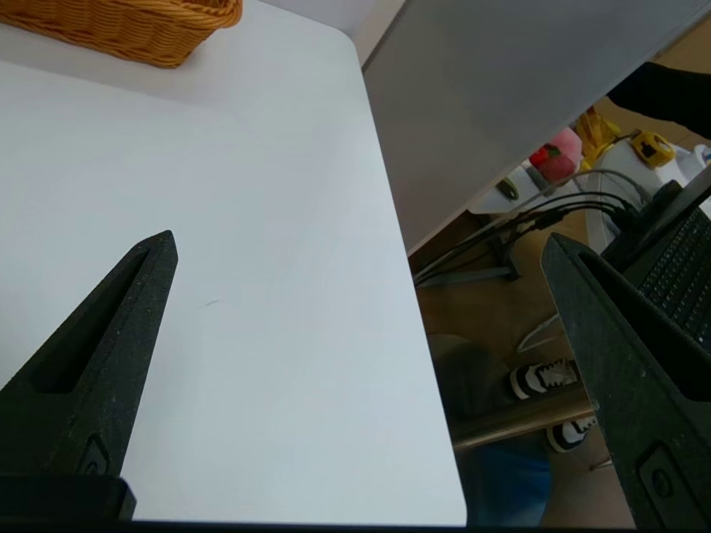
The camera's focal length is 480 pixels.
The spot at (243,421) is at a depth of 33.0 cm.
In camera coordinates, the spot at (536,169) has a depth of 114.5 cm.
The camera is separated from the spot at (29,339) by 28.4 cm.
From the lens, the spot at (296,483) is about 32.9 cm away.
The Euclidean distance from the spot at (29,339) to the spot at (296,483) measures 19.9 cm.
